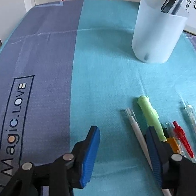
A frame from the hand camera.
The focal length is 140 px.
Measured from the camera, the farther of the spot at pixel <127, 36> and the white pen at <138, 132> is the spot at pixel <127, 36>.
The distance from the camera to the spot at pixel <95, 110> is 6.9 inches.
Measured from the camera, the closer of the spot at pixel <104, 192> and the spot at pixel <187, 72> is the spot at pixel <104, 192>.
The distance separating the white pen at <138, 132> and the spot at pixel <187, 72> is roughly 5.9 inches.
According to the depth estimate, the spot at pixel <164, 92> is 7.4 inches from the camera.
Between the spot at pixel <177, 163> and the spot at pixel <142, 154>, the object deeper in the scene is the spot at pixel <142, 154>.
